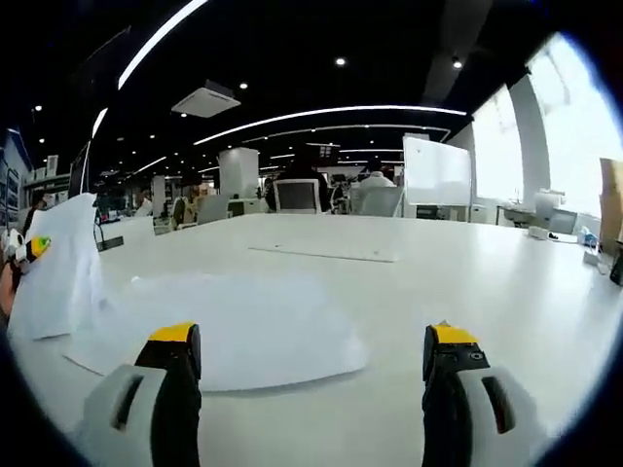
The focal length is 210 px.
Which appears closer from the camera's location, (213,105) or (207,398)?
(207,398)

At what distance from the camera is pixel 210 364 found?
0.380ft

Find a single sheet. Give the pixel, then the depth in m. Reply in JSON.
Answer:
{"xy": [326, 253], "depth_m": 0.380}

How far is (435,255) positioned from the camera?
1.124 ft

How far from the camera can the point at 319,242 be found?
46.3 centimetres

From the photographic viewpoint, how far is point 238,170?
205.62 inches

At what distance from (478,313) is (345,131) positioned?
5.838 metres

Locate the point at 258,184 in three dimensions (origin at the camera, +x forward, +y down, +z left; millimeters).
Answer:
(5549, -1481, 1508)

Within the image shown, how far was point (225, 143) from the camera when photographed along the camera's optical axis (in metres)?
4.939

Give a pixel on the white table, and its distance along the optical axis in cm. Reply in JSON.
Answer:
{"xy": [467, 282], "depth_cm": 22.1}

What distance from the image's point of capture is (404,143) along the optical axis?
1.491 metres

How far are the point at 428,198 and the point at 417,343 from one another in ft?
5.986

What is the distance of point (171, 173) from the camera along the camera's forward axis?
174.98 inches

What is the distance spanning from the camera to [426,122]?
156.75 inches

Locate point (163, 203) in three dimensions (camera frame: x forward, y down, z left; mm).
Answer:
(4456, -891, 4029)

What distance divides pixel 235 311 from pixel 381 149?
234.39 inches

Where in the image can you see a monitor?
[297, 195]

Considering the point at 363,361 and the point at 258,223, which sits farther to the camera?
the point at 258,223

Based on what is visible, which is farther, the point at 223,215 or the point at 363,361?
the point at 223,215

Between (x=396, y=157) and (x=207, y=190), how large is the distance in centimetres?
527.0
